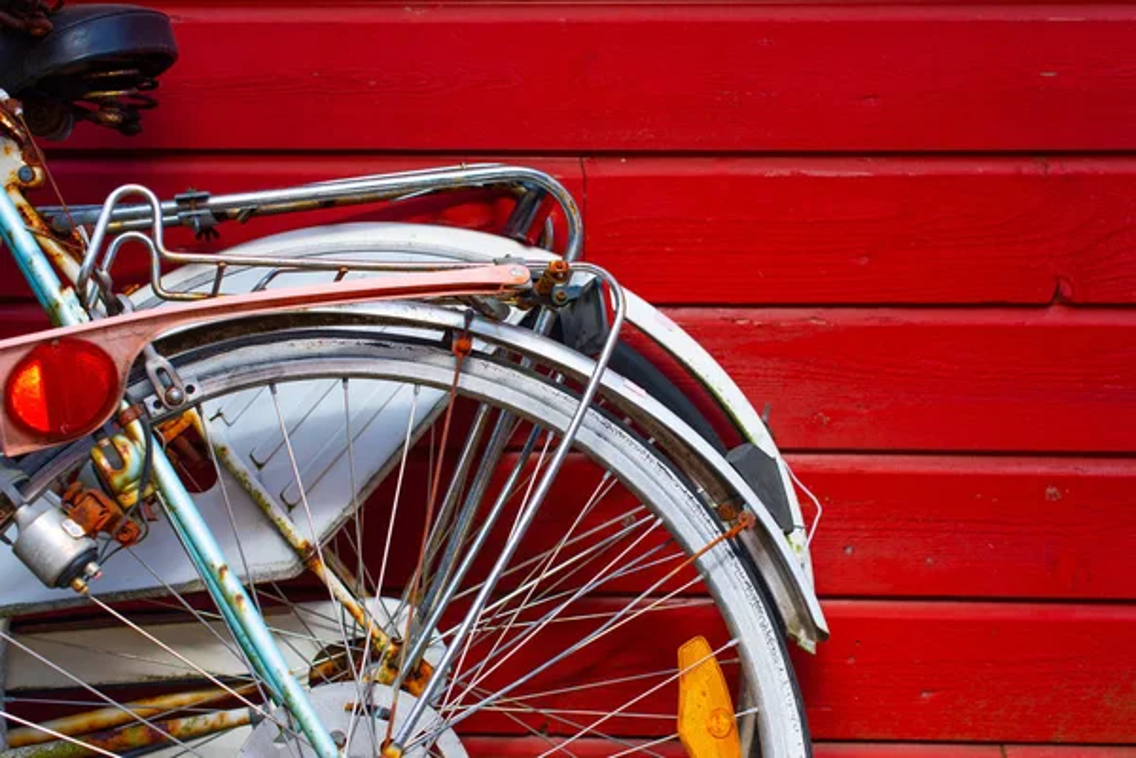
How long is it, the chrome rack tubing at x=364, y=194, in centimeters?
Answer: My estimate is 41.2 cm.
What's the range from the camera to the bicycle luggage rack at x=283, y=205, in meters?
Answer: The depth is 1.398 m.
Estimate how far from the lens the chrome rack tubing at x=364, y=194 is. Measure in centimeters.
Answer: About 140.9 cm.
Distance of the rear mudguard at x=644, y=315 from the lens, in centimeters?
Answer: 143.8 cm, roughly.
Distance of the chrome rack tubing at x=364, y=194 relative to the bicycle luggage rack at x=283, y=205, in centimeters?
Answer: It comes to 6.5 cm.
